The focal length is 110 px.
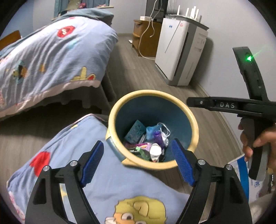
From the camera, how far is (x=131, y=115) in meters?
0.392

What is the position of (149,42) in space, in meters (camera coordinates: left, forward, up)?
(-0.139, 1.070, 0.866)

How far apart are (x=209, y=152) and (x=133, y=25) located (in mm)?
2969

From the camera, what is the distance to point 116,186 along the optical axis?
0.195m

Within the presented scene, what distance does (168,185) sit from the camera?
1.292 feet

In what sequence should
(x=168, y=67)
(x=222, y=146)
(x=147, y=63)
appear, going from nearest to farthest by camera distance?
1. (x=222, y=146)
2. (x=168, y=67)
3. (x=147, y=63)

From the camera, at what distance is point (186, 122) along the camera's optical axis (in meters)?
0.325

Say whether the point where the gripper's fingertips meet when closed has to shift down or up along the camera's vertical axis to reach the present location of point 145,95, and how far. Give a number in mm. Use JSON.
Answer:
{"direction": "up", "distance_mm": 100}

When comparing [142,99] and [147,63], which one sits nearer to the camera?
[142,99]

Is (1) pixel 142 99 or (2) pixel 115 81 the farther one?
(2) pixel 115 81

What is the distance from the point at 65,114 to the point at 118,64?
75.2 centimetres

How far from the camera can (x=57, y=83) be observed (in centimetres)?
26.6

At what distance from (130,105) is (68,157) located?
0.832 feet

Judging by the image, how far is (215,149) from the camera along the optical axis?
1.704 feet

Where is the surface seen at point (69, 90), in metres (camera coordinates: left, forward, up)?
(0.302, 0.390, 0.102)

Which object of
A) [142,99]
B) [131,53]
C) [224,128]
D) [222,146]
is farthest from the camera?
[131,53]

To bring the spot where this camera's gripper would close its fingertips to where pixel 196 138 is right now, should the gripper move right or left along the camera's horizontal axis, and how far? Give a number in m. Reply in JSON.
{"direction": "right", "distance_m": 0.163}

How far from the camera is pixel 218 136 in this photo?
23.02 inches

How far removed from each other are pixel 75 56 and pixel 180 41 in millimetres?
677

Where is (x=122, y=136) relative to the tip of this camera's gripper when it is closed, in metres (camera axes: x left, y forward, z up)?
(0.063, 0.281, -0.057)

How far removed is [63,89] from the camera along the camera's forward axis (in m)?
0.281

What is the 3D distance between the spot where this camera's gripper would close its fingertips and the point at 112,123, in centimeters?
15.1

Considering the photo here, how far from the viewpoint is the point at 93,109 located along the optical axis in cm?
58.8

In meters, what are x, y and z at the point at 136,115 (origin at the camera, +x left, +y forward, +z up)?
(0.005, 0.416, -0.008)

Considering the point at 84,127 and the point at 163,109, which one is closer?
the point at 84,127

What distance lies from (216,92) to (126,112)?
74.2 cm

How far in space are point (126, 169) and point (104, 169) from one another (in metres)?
0.053
